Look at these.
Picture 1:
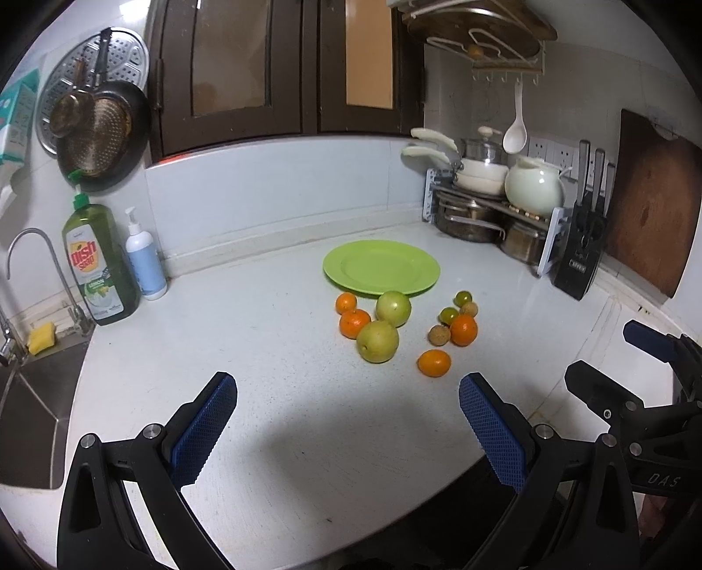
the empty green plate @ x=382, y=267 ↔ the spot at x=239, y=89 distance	53.6 centimeters
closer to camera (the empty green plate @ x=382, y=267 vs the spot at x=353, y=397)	The spot at x=353, y=397
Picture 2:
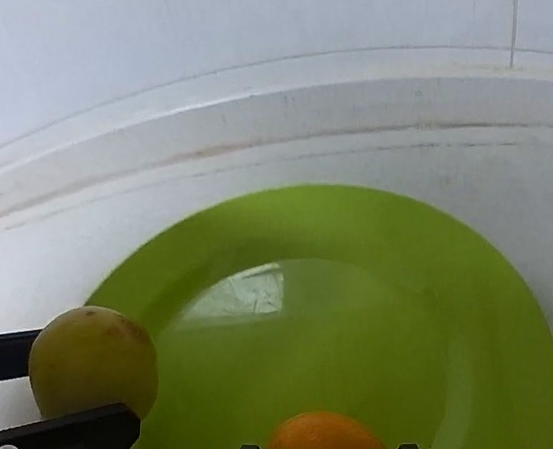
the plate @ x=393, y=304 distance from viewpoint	19.1 centimeters
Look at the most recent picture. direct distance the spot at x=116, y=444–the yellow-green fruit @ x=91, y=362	2.8 centimeters
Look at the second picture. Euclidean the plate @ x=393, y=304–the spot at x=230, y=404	8.5 centimeters
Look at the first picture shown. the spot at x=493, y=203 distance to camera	55.9 centimeters
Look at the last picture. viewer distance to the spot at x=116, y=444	12.3 centimeters
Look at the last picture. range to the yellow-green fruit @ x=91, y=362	12.8 centimeters
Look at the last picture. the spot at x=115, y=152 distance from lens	34.9 centimeters
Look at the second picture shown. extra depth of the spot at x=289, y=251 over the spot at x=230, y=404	5.9 centimeters
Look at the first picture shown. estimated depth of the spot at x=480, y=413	8.5 centimeters
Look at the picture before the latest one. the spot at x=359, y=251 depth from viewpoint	57.1 centimeters
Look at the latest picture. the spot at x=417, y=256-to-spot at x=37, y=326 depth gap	4.2 centimeters
